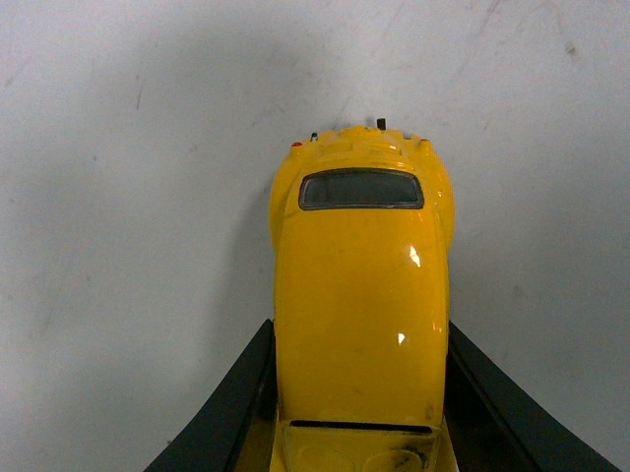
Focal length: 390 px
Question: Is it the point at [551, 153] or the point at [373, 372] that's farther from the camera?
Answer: point at [551, 153]

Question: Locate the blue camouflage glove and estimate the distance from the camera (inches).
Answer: no blue camouflage glove in view

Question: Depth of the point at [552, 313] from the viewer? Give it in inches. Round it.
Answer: 4

